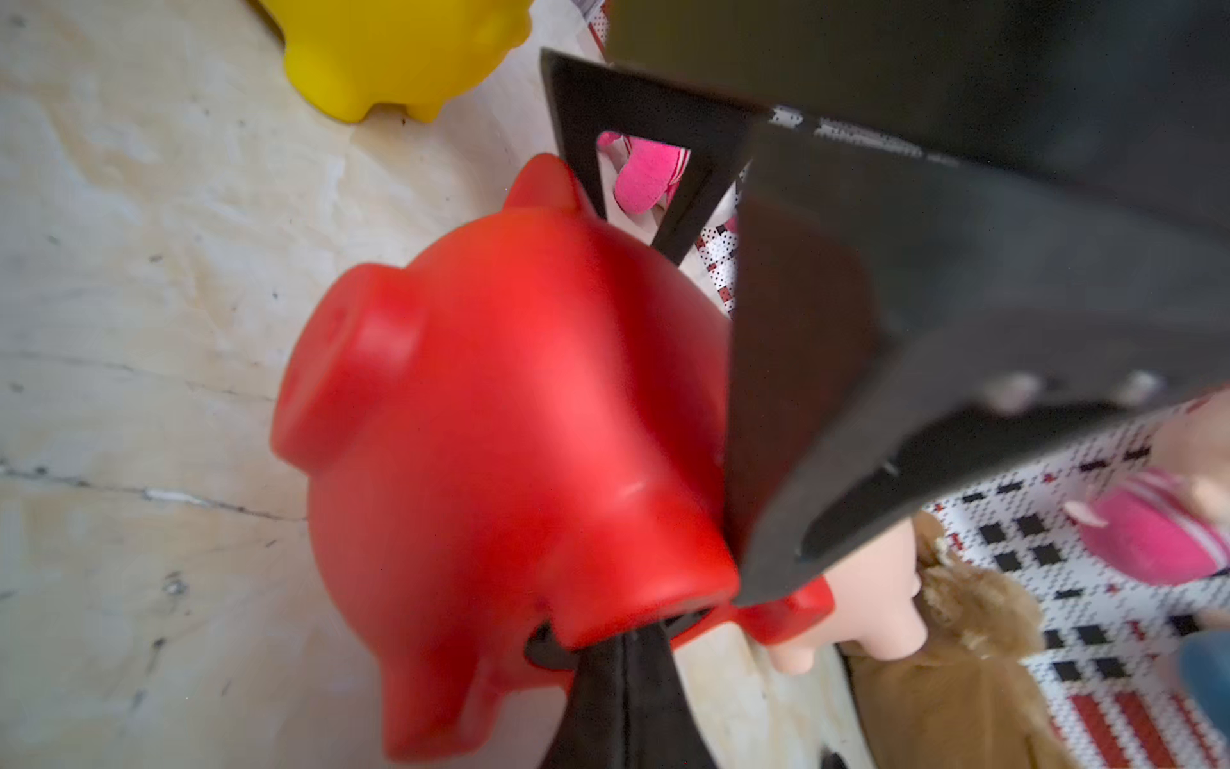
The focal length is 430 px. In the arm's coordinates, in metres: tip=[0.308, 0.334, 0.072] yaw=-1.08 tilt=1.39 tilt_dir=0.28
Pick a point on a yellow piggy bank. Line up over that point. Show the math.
Yellow piggy bank: pixel (369, 52)
Going straight down, the gripper lands at: (621, 623)
Offset right in the image ≈ -0.118 m
Offset up in the image ≈ 0.147 m
Image right, in the arm's axes = (cos(yaw), sin(yaw)) = (cos(-1.08), sin(-1.08)) = (0.471, -0.882)
Image up, in the arm's axes = (-sin(yaw), cos(yaw)) = (0.882, 0.471)
Move = offset right × image right + offset up × image up = -0.118 × (0.471, -0.882) + 0.147 × (0.882, 0.471) = (0.074, 0.173) m
Target = tip + move = (0.308, 0.334) + (0.074, 0.173) = (0.382, 0.507) m
Length of the move = √(0.074² + 0.173²) = 0.188 m
Lined up before moving (within 0.02 m)? 0.188 ≥ 0.02, so no
